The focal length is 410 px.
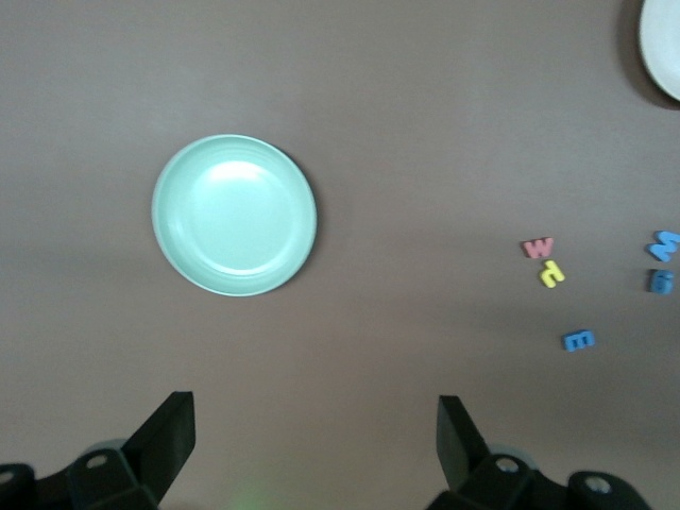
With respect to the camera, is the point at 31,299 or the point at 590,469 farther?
the point at 590,469

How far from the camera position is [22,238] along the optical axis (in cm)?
53.3

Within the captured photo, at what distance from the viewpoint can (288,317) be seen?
0.560 metres

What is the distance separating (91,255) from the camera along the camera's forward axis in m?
0.539

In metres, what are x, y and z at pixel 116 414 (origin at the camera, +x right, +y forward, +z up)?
(-0.327, 0.588, -0.224)

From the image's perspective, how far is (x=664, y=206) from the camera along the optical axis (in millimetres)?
535

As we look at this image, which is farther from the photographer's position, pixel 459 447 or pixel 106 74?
pixel 106 74

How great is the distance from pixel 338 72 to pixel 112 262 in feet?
1.250

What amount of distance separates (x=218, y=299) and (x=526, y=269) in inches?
16.37

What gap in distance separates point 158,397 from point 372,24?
56.9 centimetres

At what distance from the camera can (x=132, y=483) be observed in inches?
3.69

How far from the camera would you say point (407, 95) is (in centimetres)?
50.2

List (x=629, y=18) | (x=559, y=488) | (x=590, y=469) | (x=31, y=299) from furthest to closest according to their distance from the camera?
(x=590, y=469), (x=31, y=299), (x=629, y=18), (x=559, y=488)

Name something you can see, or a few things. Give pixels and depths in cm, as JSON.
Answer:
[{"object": "green plate", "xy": [233, 216], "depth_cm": 52.7}]

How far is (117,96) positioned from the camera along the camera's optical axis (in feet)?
1.636

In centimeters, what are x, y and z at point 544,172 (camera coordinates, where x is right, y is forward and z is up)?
(25.7, 52.4, 11.1)

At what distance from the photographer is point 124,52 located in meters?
0.488

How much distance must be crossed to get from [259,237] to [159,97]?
20.8 cm
